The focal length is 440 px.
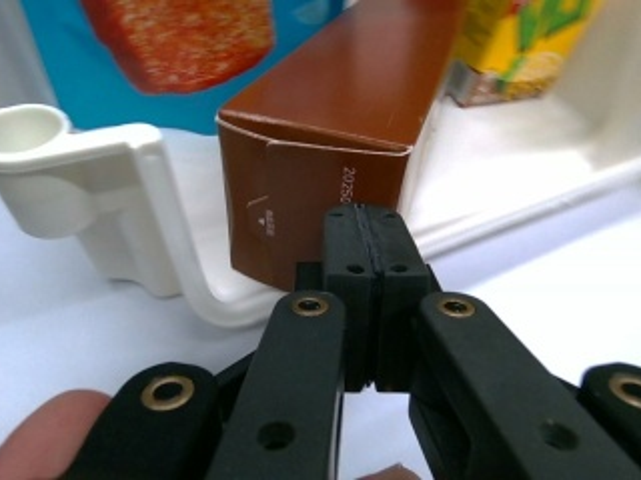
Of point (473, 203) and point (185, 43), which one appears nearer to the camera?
point (185, 43)

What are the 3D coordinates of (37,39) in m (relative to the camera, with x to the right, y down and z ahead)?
(-0.115, -0.082, 0.177)

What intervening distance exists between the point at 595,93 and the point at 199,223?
0.778ft

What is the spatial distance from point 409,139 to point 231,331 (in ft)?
0.294

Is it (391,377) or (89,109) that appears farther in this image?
(89,109)

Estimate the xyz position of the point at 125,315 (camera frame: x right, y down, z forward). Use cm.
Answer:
(-6.8, 2.6, 15.2)

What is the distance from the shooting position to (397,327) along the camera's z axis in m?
0.083

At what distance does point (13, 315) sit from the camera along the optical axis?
0.148m

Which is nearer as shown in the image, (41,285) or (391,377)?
(391,377)

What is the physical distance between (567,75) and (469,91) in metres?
0.068

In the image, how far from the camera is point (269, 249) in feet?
0.465

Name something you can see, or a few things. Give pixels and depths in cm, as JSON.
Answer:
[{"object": "brown box", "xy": [345, 121], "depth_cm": 11.2}, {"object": "white tray", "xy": [105, 171], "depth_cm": 9.9}]

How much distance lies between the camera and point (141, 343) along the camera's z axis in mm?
146

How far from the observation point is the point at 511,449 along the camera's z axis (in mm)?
48

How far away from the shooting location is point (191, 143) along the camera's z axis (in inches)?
8.30

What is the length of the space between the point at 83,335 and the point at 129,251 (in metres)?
0.036

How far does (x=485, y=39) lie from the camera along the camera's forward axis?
230mm

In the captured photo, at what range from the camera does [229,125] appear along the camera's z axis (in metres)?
0.109
